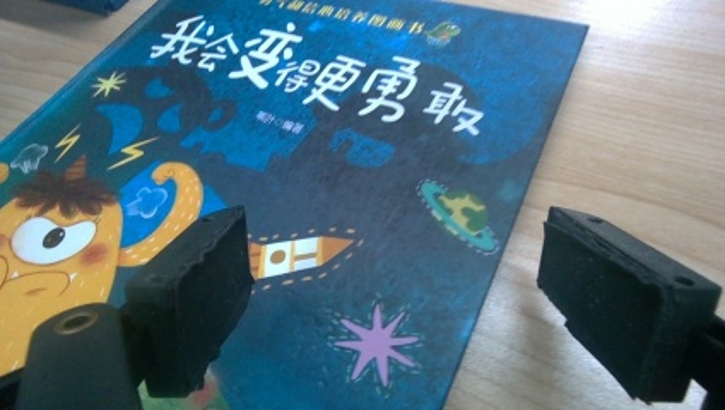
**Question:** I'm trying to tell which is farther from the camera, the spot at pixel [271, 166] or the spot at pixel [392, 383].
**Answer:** the spot at pixel [271, 166]

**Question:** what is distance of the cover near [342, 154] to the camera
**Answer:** approximately 13.4 centimeters

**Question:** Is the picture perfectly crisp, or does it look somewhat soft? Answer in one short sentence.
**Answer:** The picture looks somewhat soft rather than perfectly crisp.

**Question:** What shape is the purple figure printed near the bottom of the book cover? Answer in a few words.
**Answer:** A star with many points

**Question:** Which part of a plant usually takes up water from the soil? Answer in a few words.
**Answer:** The roots

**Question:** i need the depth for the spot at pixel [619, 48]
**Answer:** approximately 15.2 centimeters

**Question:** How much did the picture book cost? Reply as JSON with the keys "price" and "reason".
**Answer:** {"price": null, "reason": "The photo doesn't show what the book cost, so I can't tell."}

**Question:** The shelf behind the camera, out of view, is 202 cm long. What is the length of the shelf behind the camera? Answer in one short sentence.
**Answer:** The shelf behind the camera is 202 cm long.

